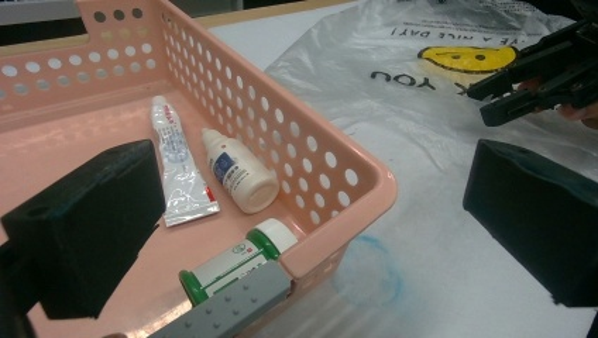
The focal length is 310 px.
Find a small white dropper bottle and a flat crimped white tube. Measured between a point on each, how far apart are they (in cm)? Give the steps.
Small white dropper bottle: at (237, 172), depth ≈ 19.7 cm
Flat crimped white tube: at (177, 162), depth ≈ 21.8 cm
Offset in the image plane ≈ 4.8 cm
Depth offset = 21.8 − 19.7 = 2.1 cm
Distance = √(offset in the image plane² + depth offset²) = √(4.8² + 2.1²) = 5.2 cm
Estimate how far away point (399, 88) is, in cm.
35.3
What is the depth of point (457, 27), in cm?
49.5
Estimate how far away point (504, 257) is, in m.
0.206
